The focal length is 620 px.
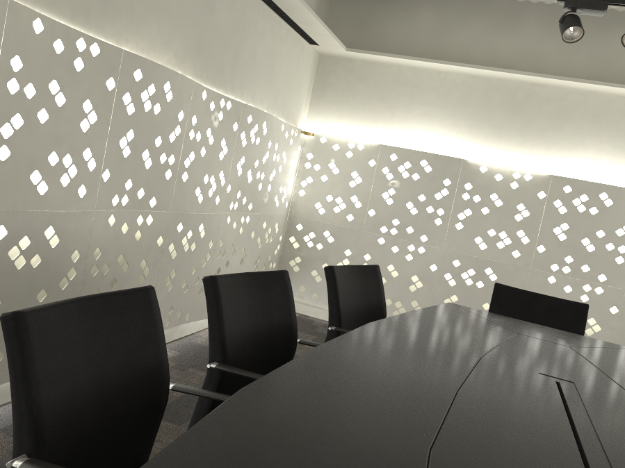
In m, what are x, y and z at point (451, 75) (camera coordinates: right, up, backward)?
(1.01, 1.16, -4.50)

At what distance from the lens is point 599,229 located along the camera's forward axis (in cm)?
411

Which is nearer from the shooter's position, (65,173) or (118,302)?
(118,302)

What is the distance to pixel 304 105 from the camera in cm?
473

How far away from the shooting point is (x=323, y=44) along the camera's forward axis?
14.4 feet

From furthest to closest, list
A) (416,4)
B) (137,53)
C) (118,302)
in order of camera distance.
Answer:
1. (416,4)
2. (137,53)
3. (118,302)

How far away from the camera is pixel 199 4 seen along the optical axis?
9.74 feet

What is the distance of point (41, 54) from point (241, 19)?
1608 mm

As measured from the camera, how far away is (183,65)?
296 centimetres

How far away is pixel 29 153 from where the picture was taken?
2045mm

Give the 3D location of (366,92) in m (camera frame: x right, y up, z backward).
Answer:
(0.41, 1.08, -4.68)

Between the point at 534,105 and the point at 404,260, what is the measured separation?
142 cm

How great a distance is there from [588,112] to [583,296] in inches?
49.9

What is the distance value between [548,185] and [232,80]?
224 centimetres

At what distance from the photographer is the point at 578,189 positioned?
4128 mm

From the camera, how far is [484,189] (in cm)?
433

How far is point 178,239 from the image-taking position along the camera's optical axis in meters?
3.15

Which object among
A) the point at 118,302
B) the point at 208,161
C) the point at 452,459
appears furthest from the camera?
the point at 208,161

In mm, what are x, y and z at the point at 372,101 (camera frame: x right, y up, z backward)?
(453, 1010, -4672)

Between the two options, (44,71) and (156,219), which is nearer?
(44,71)

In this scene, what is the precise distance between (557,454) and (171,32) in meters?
2.39

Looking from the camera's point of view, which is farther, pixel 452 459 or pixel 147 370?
pixel 147 370

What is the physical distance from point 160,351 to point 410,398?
536 mm
